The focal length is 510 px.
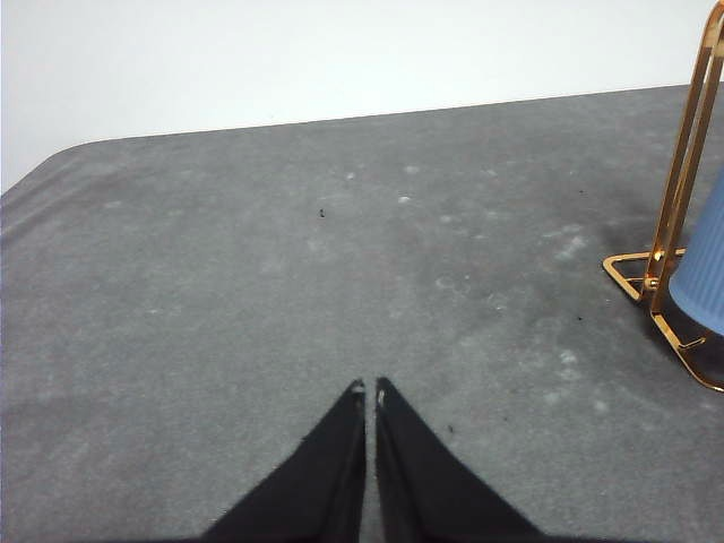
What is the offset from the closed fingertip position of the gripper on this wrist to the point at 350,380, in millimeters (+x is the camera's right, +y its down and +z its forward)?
(-13, 32, 169)

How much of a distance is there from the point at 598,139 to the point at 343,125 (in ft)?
1.02

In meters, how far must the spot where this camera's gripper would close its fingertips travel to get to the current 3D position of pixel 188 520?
0.15

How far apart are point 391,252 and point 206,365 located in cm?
16.5

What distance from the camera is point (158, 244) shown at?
1.470 ft

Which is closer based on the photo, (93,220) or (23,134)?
(93,220)

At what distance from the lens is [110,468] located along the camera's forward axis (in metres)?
0.26

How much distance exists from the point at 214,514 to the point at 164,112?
582 millimetres

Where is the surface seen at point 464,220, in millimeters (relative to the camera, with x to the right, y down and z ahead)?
(80, -45, 438)

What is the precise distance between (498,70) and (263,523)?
0.69m

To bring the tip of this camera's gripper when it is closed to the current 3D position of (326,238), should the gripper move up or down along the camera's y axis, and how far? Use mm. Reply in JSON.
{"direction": "up", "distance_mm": 58}

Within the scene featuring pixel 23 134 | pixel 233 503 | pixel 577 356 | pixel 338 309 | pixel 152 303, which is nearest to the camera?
pixel 233 503

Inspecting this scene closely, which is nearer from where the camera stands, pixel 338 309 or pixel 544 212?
pixel 338 309

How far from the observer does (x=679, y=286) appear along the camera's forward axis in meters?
0.24

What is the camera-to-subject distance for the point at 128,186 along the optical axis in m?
0.57

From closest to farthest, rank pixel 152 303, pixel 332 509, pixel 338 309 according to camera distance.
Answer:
1. pixel 332 509
2. pixel 338 309
3. pixel 152 303

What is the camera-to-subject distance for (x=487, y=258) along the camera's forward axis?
386 mm

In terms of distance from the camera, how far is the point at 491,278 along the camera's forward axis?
363 mm

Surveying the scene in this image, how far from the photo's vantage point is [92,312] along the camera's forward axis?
37.1 cm

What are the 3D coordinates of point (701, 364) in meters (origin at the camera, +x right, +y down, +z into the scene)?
(0.180, 0.051, 0.281)

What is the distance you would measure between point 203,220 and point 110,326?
0.15 m

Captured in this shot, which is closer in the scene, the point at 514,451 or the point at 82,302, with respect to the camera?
the point at 514,451

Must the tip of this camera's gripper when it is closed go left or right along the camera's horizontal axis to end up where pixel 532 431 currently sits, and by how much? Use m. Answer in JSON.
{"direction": "right", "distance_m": 0.079}

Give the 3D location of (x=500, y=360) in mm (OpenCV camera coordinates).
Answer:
(75, 51, 296)

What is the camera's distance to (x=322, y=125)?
2.260 ft

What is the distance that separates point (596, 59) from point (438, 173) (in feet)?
1.04

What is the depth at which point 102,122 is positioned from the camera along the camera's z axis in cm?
68.0
